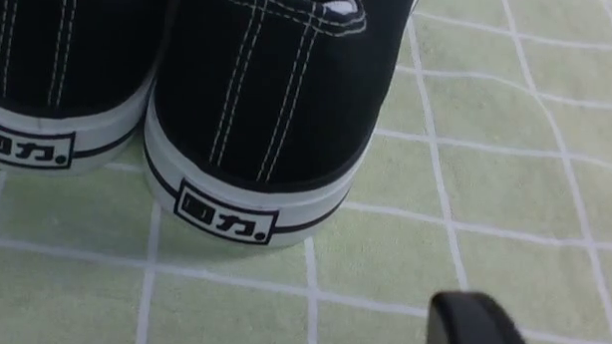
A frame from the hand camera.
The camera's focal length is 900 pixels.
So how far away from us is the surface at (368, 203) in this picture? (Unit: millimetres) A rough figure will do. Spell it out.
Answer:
Three hundred eleven millimetres
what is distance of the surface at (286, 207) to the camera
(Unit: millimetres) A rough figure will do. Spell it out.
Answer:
Two hundred sixty millimetres
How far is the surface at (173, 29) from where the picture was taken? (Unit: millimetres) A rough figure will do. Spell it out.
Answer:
Two hundred forty-five millimetres
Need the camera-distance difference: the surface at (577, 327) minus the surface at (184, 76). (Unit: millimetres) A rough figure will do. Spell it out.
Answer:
Fifty-five millimetres
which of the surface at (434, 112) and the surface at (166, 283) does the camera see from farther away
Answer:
The surface at (434, 112)
